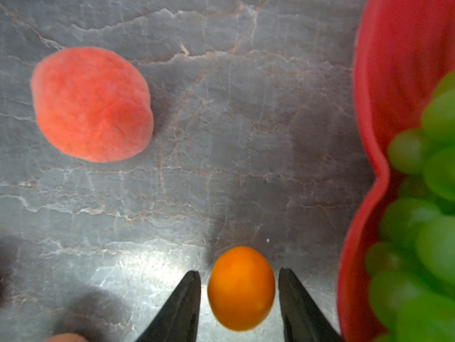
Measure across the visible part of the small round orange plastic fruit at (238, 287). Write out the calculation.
Physical size ≈ 3.0 cm
Endpoints: (209, 279), (273, 298)
Size in the image = √((273 − 209)² + (298 − 279)²) = 67 px
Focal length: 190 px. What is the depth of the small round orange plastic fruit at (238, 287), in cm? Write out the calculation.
Depth = focal length × physical size ÷ size in the image = 190 × 3.0 ÷ 67 = 8.5 cm
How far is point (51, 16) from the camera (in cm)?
10.0
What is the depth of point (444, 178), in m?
0.07
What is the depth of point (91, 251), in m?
0.11
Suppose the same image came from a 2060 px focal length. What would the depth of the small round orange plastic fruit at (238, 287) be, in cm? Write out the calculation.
Depth = focal length × physical size ÷ size in the image = 2060 × 3.0 ÷ 67 = 92.2 cm
